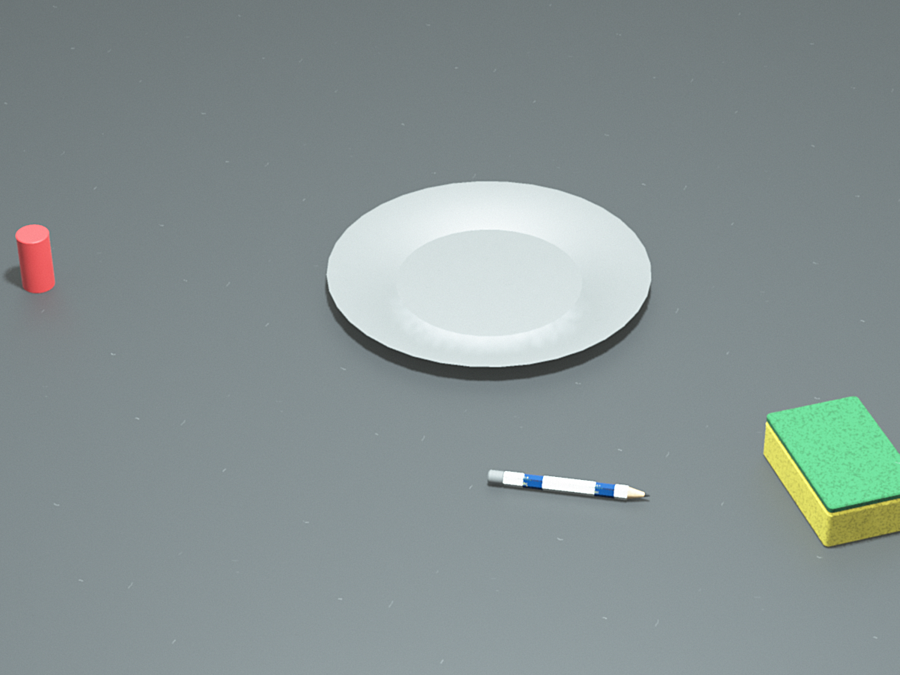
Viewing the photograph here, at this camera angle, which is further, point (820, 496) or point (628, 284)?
point (628, 284)

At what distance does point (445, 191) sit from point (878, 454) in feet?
1.633

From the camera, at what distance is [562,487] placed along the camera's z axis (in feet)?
5.796

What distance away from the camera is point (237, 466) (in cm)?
180.0

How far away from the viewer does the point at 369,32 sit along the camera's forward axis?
2.325 m

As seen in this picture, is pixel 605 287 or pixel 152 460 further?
pixel 605 287

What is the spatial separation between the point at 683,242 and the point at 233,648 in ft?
1.952

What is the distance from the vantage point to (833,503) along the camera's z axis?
5.583ft

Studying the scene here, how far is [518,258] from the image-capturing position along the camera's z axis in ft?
6.590

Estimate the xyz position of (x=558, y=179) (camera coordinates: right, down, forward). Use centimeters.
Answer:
(9.5, -13.8, 211.3)

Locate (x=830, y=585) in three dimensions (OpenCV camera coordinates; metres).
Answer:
(0.266, 0.173, 1.690)

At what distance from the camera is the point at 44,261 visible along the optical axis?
1966mm

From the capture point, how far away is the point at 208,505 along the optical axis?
1764 millimetres

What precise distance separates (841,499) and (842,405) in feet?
0.354

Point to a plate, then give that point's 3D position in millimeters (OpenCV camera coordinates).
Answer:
[489,274], at (32, -52, 1991)

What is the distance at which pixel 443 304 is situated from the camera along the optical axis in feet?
6.421

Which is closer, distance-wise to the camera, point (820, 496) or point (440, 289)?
point (820, 496)

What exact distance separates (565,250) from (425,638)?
474mm

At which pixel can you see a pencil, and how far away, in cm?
(563, 485), 176.6 cm
